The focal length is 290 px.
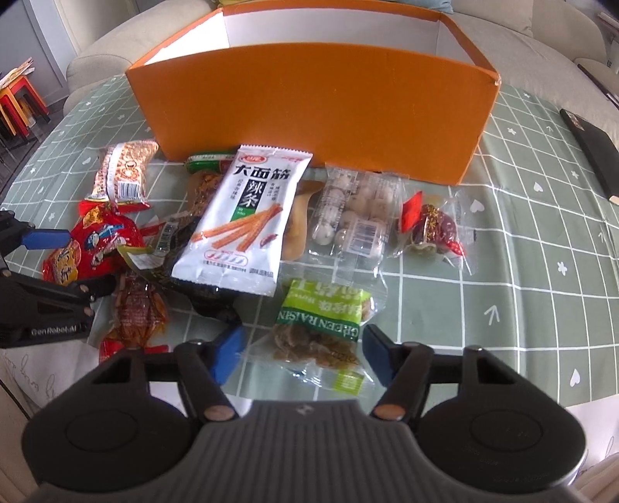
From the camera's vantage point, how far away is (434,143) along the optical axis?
0.193 metres

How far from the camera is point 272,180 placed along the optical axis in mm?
202

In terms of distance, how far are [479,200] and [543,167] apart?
14.0cm

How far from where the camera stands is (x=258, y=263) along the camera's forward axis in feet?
0.541

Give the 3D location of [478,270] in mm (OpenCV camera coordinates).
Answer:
(129, 7, 190)

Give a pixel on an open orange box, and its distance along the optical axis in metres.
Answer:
[317, 112], 0.193 metres

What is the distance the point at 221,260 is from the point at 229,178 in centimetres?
7.0

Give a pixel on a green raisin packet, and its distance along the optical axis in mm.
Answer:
(321, 321), 143 mm

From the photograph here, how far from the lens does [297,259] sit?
0.204 m

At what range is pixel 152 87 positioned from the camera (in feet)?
0.602

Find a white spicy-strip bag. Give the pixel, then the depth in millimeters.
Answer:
(248, 217), 182 millimeters

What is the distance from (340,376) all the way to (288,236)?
0.320ft

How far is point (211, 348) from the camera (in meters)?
0.093

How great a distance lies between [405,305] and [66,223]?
14.07 inches

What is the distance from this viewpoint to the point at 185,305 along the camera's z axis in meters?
0.192

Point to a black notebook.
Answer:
[592, 147]

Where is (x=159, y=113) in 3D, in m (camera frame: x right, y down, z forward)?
(-0.130, -0.131, 0.209)

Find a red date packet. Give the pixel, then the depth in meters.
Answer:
(430, 228), 0.175 meters

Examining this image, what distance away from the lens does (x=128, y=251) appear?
165mm

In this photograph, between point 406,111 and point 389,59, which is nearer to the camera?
point 389,59

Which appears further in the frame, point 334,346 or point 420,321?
point 420,321

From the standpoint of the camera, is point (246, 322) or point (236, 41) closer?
point (246, 322)
